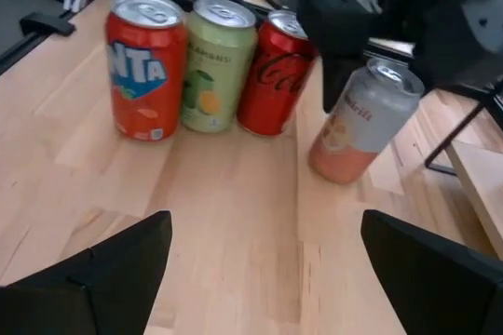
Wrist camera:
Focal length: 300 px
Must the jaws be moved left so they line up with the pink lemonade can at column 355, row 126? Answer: no
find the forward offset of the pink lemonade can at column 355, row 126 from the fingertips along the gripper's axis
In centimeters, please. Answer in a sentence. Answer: Projected onto the approach axis, the distance from the fingertips to the pink lemonade can at column 355, row 126 comes to 18.4 cm.
